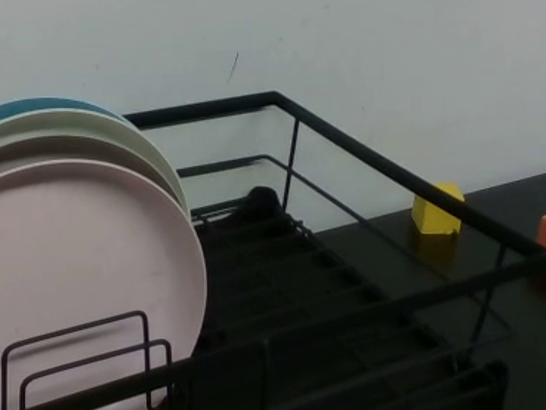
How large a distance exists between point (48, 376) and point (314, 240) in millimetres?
329

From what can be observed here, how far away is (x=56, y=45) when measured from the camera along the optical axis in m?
0.643

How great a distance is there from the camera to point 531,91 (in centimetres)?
94.3

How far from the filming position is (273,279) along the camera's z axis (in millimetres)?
741

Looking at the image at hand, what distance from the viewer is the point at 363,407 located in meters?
0.592

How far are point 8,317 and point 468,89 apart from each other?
1.796 feet

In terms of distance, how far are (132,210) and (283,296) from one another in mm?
229

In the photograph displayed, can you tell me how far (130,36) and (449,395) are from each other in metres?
0.347

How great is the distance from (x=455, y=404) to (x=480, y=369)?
1.34 inches

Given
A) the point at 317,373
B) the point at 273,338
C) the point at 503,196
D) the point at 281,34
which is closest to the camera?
the point at 273,338

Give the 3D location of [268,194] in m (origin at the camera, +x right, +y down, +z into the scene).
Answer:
(-0.004, -0.009, 0.806)

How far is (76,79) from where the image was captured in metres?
0.662

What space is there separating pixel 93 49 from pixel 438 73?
0.351 meters

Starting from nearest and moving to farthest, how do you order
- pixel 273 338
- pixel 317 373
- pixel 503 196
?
pixel 273 338 → pixel 317 373 → pixel 503 196

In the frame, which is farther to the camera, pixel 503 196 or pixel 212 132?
pixel 503 196

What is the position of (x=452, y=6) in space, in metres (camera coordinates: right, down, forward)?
(0.161, -0.179, 0.837)

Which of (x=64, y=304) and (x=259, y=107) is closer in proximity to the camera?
(x=64, y=304)

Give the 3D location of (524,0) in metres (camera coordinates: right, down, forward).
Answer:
(0.238, -0.193, 0.884)

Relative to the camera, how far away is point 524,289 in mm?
776

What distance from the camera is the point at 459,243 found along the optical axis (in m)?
0.838

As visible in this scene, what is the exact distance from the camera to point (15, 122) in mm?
478

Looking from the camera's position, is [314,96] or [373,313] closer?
[373,313]

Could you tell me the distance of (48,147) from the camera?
0.486 metres
